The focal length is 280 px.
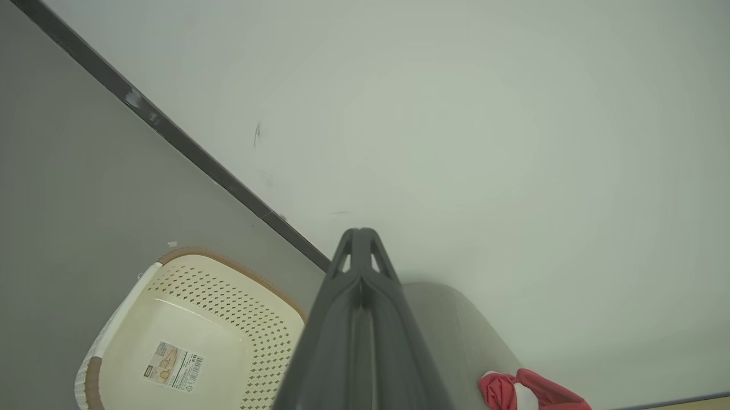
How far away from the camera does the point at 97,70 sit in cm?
46.1

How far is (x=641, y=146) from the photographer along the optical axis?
0.456 m

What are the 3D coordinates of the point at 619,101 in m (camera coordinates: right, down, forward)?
(0.396, -0.148, 0.413)

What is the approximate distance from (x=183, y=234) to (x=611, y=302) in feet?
3.638

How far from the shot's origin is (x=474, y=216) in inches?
24.58

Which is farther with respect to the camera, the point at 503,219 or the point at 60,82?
the point at 503,219

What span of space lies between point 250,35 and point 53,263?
1.355 feet

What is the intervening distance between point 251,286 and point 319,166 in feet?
0.861

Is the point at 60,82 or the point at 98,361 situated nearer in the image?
the point at 98,361

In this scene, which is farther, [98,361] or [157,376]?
[157,376]

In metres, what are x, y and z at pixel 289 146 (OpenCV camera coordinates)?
(-0.146, -0.099, 0.556)

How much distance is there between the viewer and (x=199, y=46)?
17.60 inches

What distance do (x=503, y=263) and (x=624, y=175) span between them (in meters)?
0.327

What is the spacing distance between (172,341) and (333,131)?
0.428 metres

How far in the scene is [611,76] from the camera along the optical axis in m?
0.392

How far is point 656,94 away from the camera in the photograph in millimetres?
396

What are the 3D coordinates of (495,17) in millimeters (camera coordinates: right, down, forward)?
(178, -241, 367)

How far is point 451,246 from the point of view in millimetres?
694

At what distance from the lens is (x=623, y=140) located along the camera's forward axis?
45.5cm

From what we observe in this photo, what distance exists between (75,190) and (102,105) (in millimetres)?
166

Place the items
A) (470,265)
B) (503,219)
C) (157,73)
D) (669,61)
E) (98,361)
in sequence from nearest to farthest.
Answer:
(98,361) → (669,61) → (157,73) → (503,219) → (470,265)

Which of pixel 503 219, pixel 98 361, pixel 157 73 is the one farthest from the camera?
pixel 503 219

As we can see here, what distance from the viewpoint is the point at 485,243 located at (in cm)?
67.3
